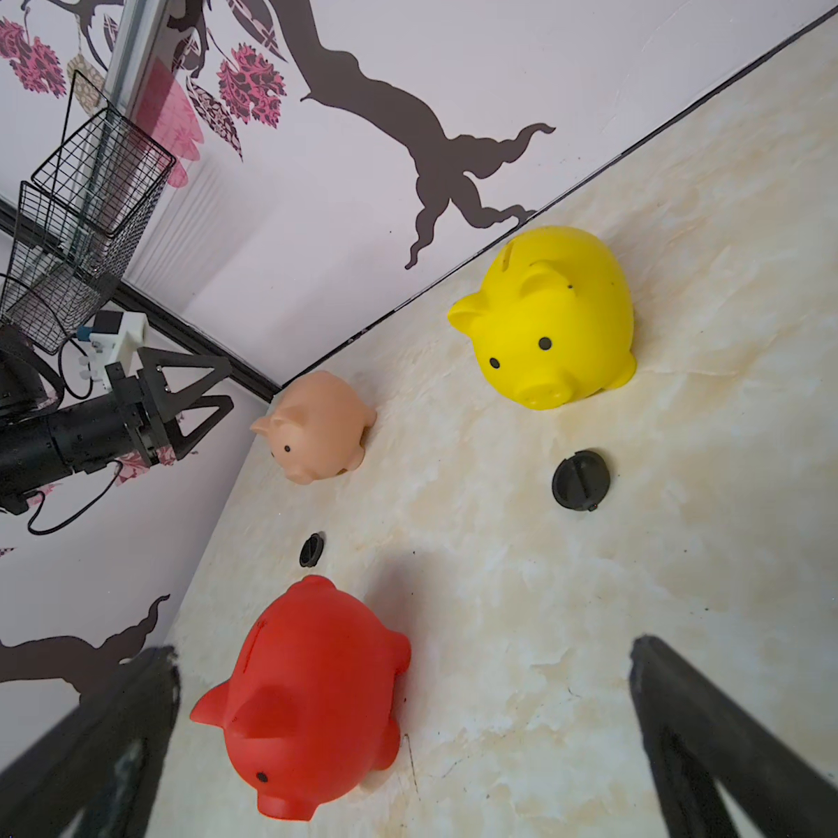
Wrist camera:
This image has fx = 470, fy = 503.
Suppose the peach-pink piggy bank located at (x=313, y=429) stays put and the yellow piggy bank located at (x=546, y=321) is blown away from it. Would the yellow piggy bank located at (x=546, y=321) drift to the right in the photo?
yes
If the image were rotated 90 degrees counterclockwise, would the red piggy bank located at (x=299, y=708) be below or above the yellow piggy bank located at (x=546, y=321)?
below
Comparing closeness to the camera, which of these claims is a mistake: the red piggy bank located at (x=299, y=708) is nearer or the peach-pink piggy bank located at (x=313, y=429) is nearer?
the peach-pink piggy bank is nearer
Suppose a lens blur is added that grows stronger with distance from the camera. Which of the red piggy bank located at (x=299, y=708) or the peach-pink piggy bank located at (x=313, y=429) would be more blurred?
the peach-pink piggy bank
